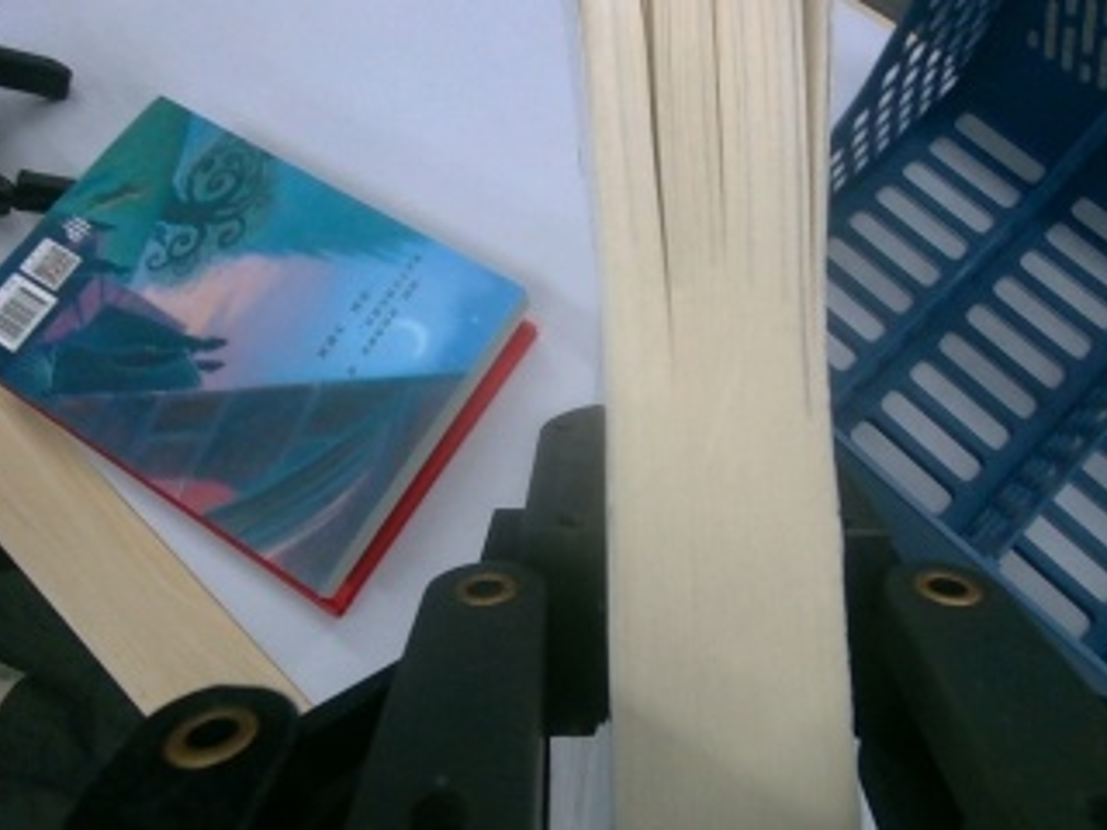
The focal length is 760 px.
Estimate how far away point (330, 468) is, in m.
0.339
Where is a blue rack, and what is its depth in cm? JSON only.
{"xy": [1084, 240], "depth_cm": 41.2}
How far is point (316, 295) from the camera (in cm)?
36.5
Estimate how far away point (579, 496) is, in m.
0.086
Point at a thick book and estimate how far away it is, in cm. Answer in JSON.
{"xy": [264, 340], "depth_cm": 35.9}
